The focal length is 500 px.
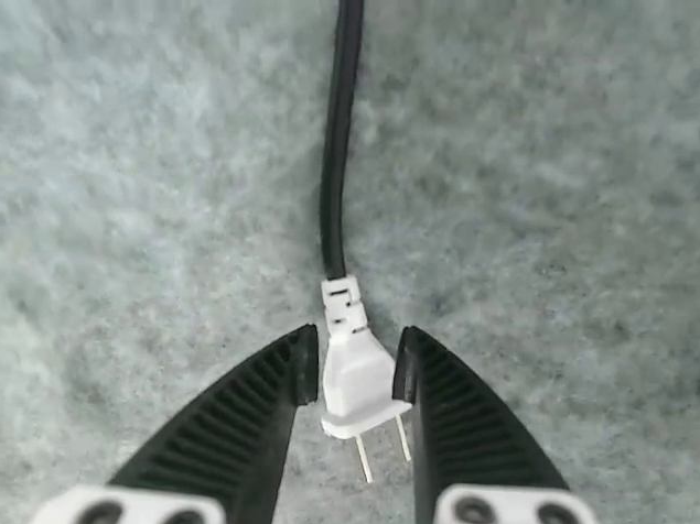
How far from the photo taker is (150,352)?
147mm

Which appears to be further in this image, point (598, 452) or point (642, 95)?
point (598, 452)

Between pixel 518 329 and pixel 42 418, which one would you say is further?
pixel 42 418

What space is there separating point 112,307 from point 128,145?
4.7cm

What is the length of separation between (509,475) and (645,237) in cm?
7.6

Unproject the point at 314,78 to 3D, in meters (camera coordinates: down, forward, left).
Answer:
(-0.044, 0.119, 0.008)

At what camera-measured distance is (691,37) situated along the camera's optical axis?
0.364 ft

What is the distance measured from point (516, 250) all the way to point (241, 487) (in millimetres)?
86

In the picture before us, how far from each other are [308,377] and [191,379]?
52mm

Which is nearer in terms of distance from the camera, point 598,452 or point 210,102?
point 210,102

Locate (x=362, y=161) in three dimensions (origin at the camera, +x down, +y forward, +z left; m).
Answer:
(-0.025, 0.124, -0.003)

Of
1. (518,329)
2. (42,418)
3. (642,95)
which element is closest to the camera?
(642,95)

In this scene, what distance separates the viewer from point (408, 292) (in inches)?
5.31

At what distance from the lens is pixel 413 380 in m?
0.111

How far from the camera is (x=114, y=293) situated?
0.466 feet

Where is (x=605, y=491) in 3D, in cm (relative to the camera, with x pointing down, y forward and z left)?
(6.8, 15.1, -7.6)

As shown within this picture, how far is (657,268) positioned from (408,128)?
0.238 ft

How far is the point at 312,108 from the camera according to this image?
12.1 centimetres

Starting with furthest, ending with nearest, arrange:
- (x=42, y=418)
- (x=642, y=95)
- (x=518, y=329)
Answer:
1. (x=42, y=418)
2. (x=518, y=329)
3. (x=642, y=95)

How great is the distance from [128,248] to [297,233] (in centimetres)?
4.7

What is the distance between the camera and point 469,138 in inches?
4.75

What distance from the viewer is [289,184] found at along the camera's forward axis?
127mm

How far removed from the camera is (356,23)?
0.113 meters
